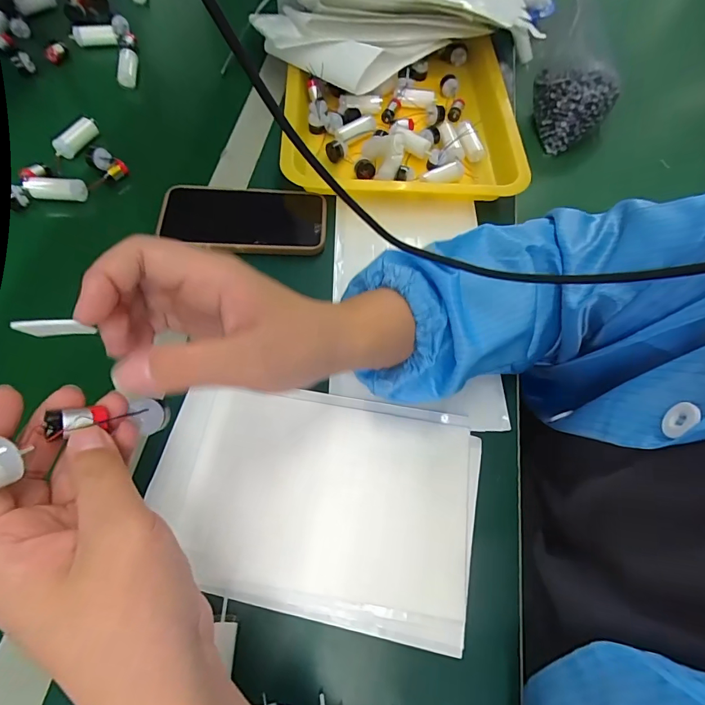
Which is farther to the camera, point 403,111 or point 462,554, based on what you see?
point 403,111

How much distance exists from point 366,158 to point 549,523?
0.39 meters

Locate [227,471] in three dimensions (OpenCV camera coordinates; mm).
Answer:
(-93, 89, 313)

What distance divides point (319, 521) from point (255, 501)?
5.0 centimetres

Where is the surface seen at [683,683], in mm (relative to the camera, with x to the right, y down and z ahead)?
(119, 119, 151)

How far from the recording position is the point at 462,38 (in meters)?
0.52

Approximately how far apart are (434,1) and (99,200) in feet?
1.43

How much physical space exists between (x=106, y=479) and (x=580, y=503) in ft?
0.91

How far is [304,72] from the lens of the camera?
0.50 metres

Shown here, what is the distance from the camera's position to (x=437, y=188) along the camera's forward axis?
0.42m

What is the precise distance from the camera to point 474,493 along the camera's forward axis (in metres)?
0.32

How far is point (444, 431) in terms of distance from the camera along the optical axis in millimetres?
340

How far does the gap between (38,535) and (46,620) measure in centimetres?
3.6

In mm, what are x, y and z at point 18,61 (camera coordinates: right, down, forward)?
(-421, -367, 526)

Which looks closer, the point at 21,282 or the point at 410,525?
the point at 410,525

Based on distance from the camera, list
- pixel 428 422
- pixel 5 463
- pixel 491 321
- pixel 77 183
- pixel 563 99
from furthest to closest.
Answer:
pixel 563 99 > pixel 77 183 > pixel 428 422 > pixel 491 321 > pixel 5 463

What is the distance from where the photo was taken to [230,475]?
313mm

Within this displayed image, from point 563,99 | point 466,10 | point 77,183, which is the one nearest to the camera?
point 77,183

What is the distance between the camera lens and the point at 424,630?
0.904 ft

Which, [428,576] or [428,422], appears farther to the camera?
[428,422]

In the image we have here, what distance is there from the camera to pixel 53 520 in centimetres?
19.0

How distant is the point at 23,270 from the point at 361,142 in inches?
15.26

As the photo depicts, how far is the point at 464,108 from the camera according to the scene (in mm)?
525
